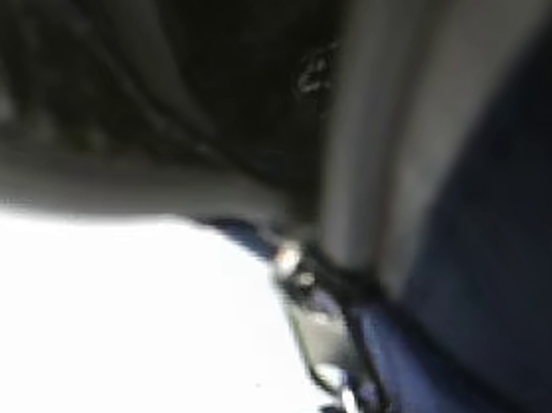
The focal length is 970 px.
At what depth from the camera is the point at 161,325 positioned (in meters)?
0.20

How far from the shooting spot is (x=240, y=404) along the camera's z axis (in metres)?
0.19

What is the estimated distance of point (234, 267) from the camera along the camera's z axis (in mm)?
207

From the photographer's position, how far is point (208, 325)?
201 millimetres

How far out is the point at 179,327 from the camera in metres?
0.20

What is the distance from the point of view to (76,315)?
0.689ft

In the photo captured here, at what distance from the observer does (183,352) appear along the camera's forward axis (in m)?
0.20
